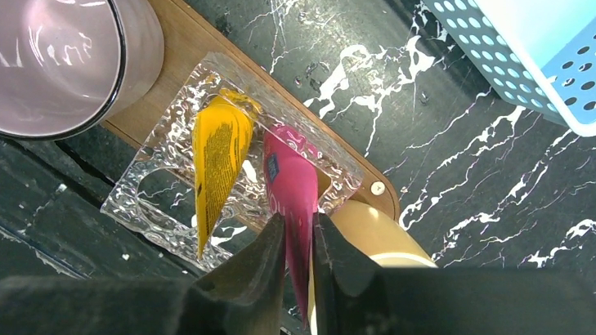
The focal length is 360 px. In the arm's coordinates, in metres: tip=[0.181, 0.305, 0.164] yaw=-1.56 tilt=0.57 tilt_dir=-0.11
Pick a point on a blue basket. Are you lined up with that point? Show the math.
Blue basket: at (547, 29)
Spot straight below the gripper: (299, 218)
Offset right in the picture: about 0.207 m
Offset up in the picture: about 0.088 m
Picture right, in the arm's axes = (cos(yaw), sin(yaw)) = (cos(-1.56), sin(-1.56)) = (0.011, -1.000)
Picture up, in the arm's axes = (-sin(yaw), cos(yaw)) = (1.000, 0.011)
Move = offset right * picture right + offset up * picture up = 0.207 * (0.011, -1.000) + 0.088 * (1.000, 0.011) = (0.090, -0.206) m
Goal = tip + move = (0.181, 0.305) + (0.090, -0.206) = (0.271, 0.099) m
Distance to move = sqrt(0.090^2 + (-0.206)^2) = 0.225 m
Lined up (within 0.02 m)? 0.225 >= 0.02, so no
